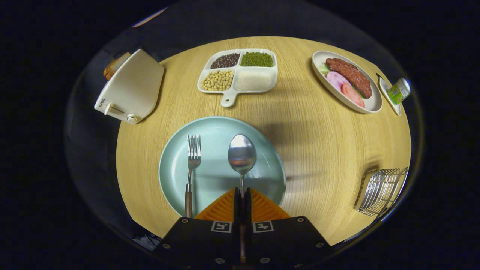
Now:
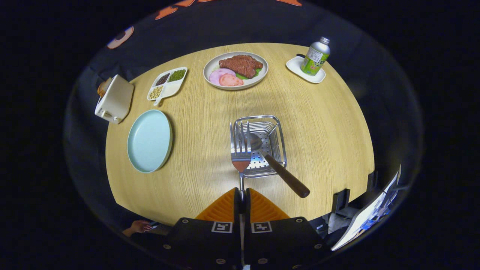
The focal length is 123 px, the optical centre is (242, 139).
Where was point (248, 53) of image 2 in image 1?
[349, 61]
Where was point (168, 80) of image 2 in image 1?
[240, 63]
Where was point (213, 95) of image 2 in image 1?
[336, 112]
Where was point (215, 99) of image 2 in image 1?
[340, 120]
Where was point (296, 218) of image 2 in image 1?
on the gripper
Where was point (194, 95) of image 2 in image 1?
[305, 102]
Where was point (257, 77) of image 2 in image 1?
[370, 100]
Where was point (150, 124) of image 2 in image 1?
[213, 145]
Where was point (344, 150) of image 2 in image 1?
out of view
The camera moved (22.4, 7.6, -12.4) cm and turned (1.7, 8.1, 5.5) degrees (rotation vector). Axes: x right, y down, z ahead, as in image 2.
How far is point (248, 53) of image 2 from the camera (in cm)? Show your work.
In image 1: (349, 61)
Lens distortion: too large to triangulate
Depth by eye: about 31.9 cm
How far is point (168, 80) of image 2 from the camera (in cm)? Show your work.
In image 1: (240, 63)
Lens distortion: too large to triangulate
Depth by eye: about 34.6 cm
